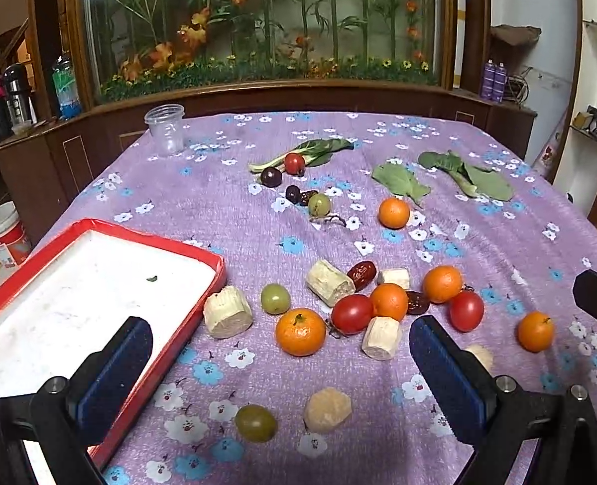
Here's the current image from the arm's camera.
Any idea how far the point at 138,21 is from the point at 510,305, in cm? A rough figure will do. 159 cm
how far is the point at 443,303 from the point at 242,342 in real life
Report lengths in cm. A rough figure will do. 18 cm
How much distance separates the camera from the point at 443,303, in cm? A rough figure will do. 25 cm
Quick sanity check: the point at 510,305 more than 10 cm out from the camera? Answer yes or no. yes
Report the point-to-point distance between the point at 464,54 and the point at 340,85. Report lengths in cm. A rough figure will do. 85 cm
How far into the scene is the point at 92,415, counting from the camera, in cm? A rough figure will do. 6 cm
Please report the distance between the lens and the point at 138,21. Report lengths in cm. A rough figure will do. 98 cm
